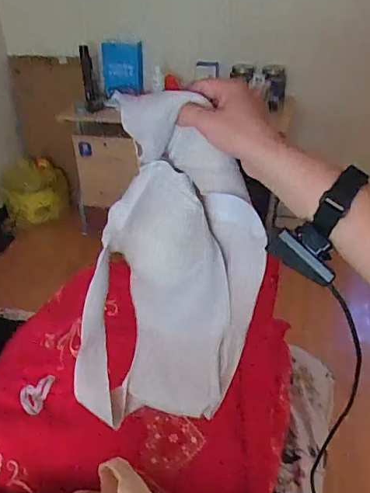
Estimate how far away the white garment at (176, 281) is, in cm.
57.3
